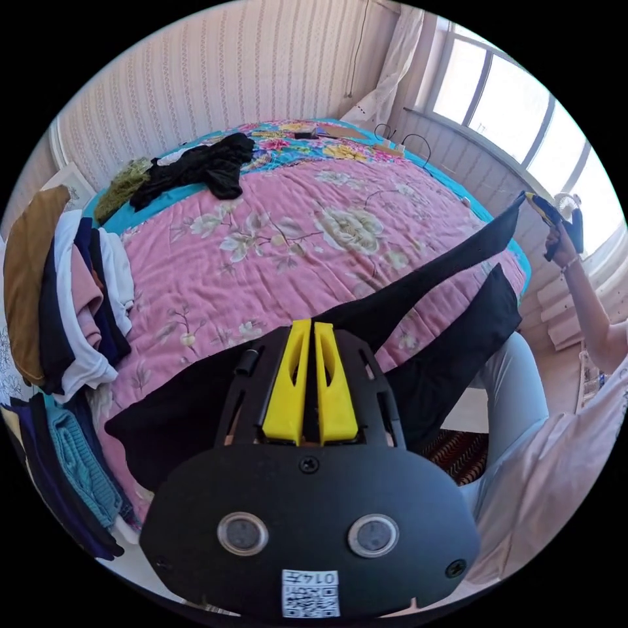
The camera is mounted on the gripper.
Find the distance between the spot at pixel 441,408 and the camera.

246 mm

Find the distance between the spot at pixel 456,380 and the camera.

264 mm

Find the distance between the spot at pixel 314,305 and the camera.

294 mm

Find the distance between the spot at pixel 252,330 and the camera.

263 mm

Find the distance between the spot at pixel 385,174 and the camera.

521 mm

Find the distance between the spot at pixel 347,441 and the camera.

60 mm

